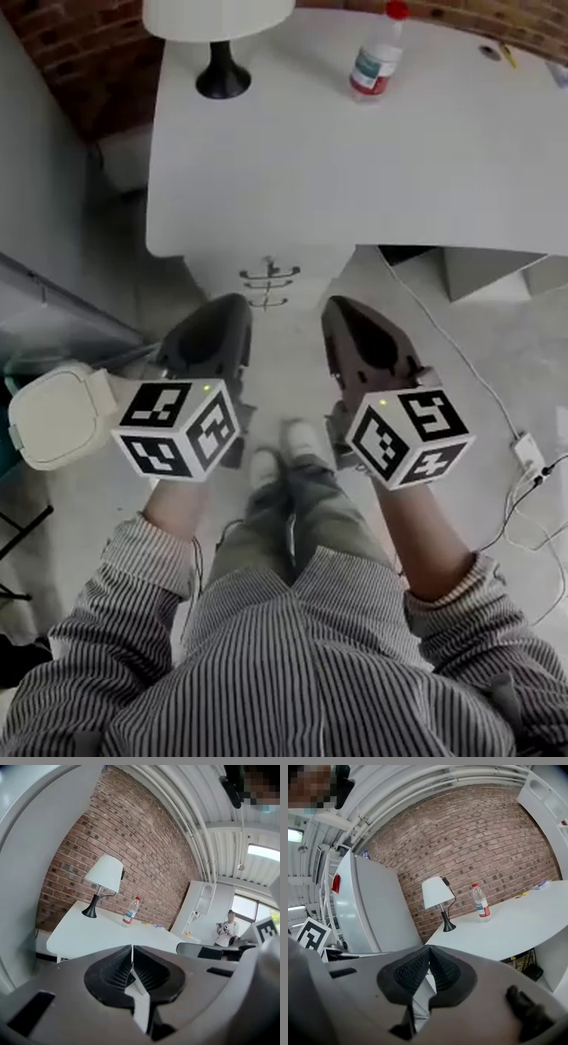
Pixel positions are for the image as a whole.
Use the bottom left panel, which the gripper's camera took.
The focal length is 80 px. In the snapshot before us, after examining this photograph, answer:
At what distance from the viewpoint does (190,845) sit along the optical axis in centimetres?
143.5

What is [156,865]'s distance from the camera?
1060 millimetres

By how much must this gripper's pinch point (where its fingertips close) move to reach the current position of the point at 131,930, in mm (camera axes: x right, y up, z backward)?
(-55, -128, -457)

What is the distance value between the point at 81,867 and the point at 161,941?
899 millimetres

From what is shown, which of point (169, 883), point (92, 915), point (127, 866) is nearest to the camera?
point (92, 915)

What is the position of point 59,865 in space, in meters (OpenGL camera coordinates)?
(-0.635, 0.326, -0.442)

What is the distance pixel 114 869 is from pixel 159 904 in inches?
40.89

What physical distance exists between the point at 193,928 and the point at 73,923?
2875 mm

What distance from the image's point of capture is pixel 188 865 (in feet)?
5.280

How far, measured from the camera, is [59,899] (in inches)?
20.16

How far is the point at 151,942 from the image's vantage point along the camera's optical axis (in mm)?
523

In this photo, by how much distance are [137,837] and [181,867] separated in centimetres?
109.5

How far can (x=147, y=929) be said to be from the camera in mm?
776

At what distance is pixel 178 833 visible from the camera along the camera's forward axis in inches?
45.57

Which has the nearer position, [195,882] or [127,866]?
[127,866]

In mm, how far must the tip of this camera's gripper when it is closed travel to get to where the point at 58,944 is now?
229

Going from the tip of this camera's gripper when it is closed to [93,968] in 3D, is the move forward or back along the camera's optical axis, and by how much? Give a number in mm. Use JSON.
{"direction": "back", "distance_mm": 65}

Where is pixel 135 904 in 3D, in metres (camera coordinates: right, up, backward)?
(-0.031, 0.002, -0.559)

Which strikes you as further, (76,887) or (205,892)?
(205,892)

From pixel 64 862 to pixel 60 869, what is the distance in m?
0.067

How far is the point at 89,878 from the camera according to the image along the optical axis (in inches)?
13.98

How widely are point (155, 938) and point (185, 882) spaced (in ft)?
5.184

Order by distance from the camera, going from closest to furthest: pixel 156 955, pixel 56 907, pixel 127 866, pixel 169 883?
pixel 156 955 → pixel 56 907 → pixel 127 866 → pixel 169 883

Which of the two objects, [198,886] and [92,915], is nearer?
[92,915]

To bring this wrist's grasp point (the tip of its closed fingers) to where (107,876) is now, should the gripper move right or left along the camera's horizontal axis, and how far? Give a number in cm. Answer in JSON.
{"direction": "left", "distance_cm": 15.9}

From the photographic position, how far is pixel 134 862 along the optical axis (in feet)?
2.808

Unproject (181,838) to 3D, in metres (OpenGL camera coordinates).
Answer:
(0.824, 1.263, -1.245)
